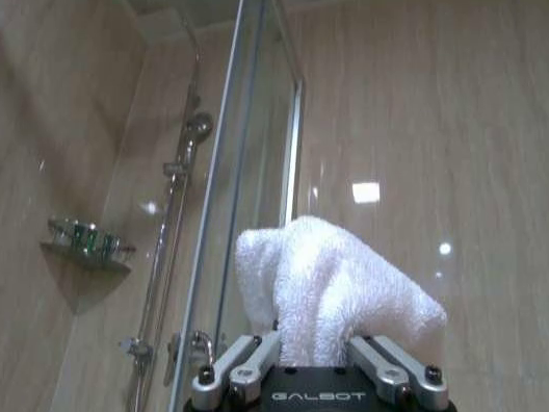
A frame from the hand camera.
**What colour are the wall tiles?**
Beige

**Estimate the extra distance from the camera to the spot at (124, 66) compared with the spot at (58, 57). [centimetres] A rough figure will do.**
34 cm

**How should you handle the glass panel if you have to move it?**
Slowly and gently, without knocking it

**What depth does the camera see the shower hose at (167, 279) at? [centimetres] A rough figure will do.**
130 cm

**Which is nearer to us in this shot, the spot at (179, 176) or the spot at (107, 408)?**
the spot at (107, 408)

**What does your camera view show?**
A gripper marked GALBOT is holding a bunched white towel in a tiled bathroom, with a glass shower screen, a chrome shower fitting and a corner shelf behind it.

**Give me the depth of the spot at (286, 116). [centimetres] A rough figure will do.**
130 cm

